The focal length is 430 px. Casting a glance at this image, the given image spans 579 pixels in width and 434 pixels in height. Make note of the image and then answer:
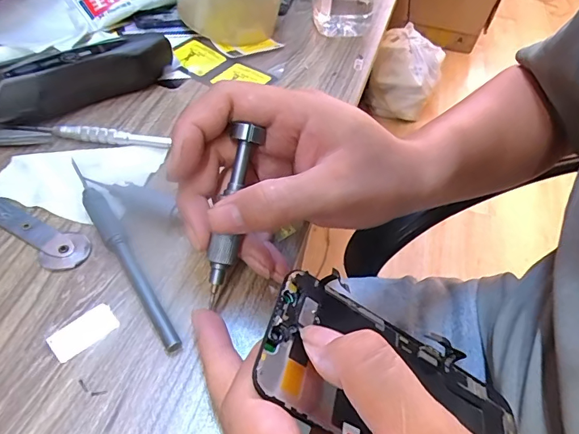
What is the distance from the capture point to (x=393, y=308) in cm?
40.3

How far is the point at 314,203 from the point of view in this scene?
0.204m

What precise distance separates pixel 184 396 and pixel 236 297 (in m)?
0.058

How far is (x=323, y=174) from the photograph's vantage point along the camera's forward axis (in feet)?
0.688

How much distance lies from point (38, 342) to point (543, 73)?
390mm

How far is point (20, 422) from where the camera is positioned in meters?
0.189

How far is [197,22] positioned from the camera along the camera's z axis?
1.693 feet

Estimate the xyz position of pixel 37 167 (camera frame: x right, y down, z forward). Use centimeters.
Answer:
(-16.6, -3.2, 28.2)

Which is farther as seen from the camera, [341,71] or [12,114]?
[341,71]

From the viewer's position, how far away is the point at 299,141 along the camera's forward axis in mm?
220

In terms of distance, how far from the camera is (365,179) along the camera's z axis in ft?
0.704

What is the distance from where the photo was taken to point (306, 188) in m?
0.204

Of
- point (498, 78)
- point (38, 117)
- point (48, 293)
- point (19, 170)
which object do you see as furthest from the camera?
point (498, 78)

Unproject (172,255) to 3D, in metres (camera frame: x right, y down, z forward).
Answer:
(-0.069, 0.023, 0.253)

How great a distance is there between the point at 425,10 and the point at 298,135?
1767mm

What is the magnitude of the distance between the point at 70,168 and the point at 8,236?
0.056 m

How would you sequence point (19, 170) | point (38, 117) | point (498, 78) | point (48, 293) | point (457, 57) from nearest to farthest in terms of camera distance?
point (48, 293) < point (19, 170) < point (38, 117) < point (498, 78) < point (457, 57)

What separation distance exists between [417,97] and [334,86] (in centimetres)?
126.0

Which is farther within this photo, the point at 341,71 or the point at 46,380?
the point at 341,71

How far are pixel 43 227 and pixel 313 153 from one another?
0.549 feet

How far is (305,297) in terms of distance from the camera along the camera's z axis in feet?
0.642

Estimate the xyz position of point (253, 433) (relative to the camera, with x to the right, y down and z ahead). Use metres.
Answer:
(-0.012, 0.074, 0.145)

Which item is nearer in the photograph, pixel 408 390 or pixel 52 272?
pixel 408 390
